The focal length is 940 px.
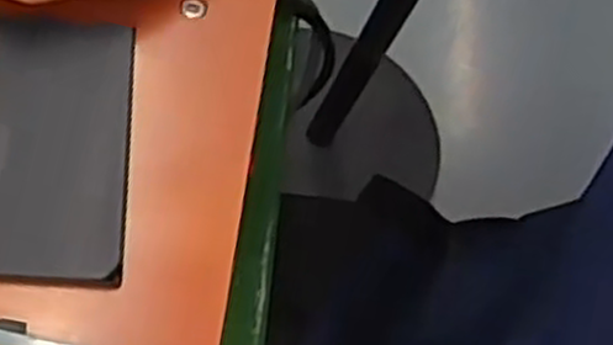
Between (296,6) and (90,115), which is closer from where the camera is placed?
(90,115)

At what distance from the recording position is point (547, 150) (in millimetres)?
1418

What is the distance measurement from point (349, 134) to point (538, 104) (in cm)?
31.3

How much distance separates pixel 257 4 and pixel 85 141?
84 millimetres

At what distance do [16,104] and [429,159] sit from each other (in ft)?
3.392

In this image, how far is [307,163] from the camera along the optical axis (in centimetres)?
127.4

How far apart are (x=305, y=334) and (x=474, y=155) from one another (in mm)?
897

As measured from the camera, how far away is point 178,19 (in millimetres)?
319

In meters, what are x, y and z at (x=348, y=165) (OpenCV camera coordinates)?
(0.056, -0.009, 1.283)

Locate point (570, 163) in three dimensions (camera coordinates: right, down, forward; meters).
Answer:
(0.388, -0.014, 1.423)

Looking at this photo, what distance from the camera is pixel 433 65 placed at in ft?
4.515

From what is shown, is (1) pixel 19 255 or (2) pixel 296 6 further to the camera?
(2) pixel 296 6

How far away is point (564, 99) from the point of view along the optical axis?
4.596ft

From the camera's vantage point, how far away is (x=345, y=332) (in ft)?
1.819

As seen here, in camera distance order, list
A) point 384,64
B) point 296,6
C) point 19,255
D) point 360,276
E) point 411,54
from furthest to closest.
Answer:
point 411,54 → point 384,64 → point 360,276 → point 296,6 → point 19,255

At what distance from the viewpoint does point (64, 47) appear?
0.302m

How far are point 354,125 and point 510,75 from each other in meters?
0.269

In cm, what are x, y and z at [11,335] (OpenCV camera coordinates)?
(-8.1, 4.5, 25.2)

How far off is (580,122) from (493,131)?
0.405 feet

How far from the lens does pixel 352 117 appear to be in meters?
1.266

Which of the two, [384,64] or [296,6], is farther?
[384,64]

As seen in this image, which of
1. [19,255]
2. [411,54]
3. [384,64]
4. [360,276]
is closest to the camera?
[19,255]

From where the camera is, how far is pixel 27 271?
0.265 meters
